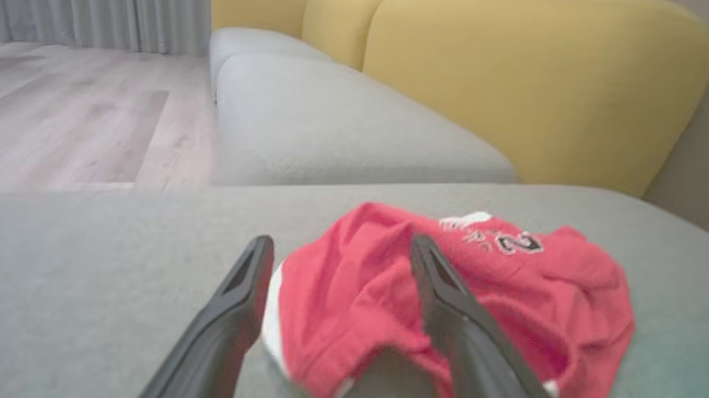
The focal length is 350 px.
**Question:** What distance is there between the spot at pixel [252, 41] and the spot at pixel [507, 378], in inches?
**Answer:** About 76.3 inches

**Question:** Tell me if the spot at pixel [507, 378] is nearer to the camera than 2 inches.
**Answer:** Nope

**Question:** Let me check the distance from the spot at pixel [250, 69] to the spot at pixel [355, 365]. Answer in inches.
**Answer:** About 42.5 inches

